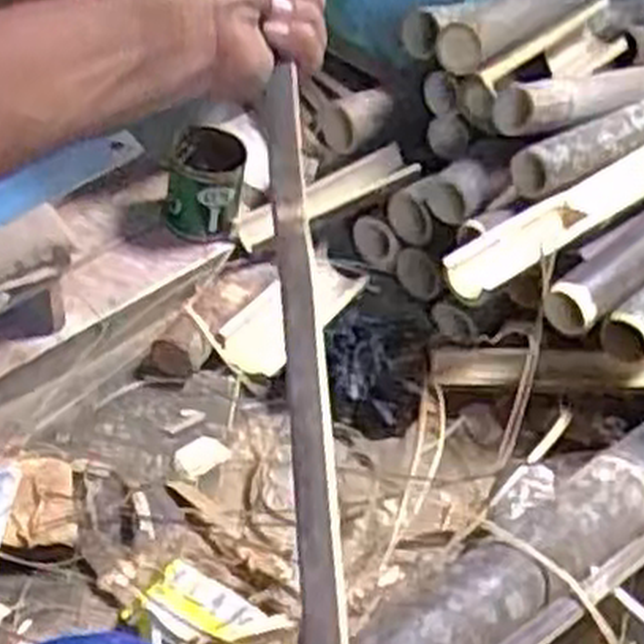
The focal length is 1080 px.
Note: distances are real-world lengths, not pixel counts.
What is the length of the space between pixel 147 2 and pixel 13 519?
727 millimetres

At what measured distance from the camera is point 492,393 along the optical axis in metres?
1.355

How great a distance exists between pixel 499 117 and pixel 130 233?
0.494 metres

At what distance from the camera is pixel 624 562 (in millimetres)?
819

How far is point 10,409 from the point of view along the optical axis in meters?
1.208

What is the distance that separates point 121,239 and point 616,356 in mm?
629

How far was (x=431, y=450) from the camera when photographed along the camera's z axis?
1.323 metres

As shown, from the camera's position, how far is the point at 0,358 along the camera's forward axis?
1212mm

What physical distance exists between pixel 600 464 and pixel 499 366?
48.8 centimetres

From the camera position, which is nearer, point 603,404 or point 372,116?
point 603,404

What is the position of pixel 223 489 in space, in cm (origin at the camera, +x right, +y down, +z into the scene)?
(-11.0, 18.7, 120.5)

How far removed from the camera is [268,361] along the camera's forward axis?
1.318m

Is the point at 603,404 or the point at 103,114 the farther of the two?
the point at 603,404

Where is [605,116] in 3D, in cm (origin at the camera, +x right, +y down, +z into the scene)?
(35.3, -25.8, 140.0)

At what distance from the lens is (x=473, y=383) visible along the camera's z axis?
137.0 cm

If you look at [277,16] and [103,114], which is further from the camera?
[277,16]

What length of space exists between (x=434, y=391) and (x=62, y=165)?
1.687 ft

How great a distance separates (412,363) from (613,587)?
59.8cm

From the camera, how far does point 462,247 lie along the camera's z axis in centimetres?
126.7

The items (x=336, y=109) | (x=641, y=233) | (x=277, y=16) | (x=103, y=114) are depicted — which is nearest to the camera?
(x=103, y=114)

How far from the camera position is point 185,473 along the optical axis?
1204 millimetres

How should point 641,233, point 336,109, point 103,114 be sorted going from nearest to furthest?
point 103,114
point 641,233
point 336,109

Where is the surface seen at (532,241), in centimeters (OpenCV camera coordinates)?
(24.5, -9.5, 130.3)
